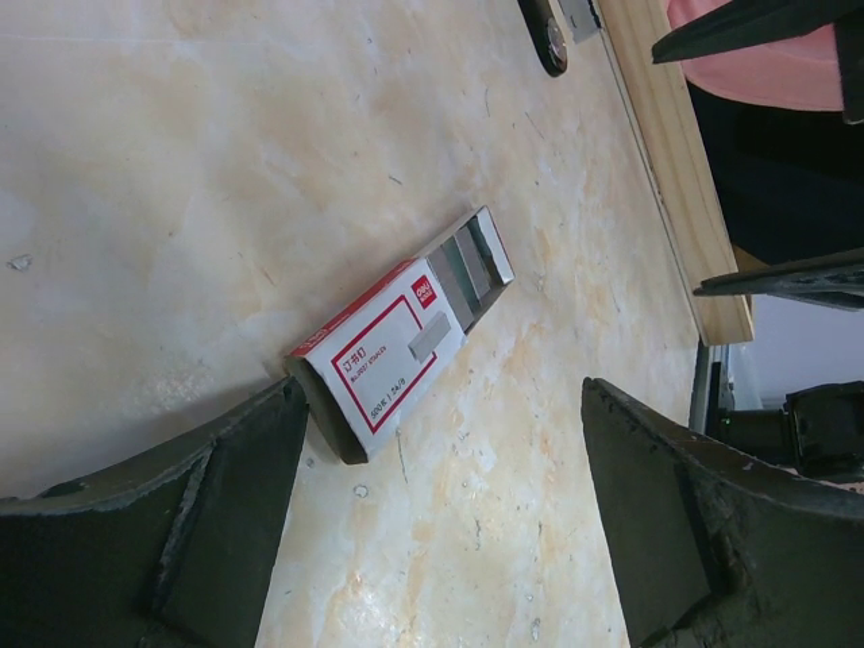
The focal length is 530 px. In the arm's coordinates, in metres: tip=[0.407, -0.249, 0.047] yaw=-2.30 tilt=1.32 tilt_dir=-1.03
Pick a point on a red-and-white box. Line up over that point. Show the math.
Red-and-white box: pixel (370, 363)
Spot straight below the gripper: (385, 401)
Gap right in the image ≈ -0.007 m
Gap up in the image ≈ 0.010 m
Image right, in the arm's axes = (cos(yaw), sin(yaw)) = (cos(-2.30), sin(-2.30)) = (-0.666, -0.746)
Image up, in the arm's axes = (-sin(yaw), cos(yaw)) = (0.746, -0.666)
Move = gap right × image right + gap up × image up = -0.007 × (-0.666, -0.746) + 0.010 × (0.746, -0.666) = (0.012, -0.001) m
Goal = tip + move = (0.407, -0.249) + (0.012, -0.001) = (0.419, -0.250) m
Length of the move = √(0.012² + (-0.001)²) = 0.012 m
Lined up before moving (within 0.02 m)? 0.012 < 0.02, so yes
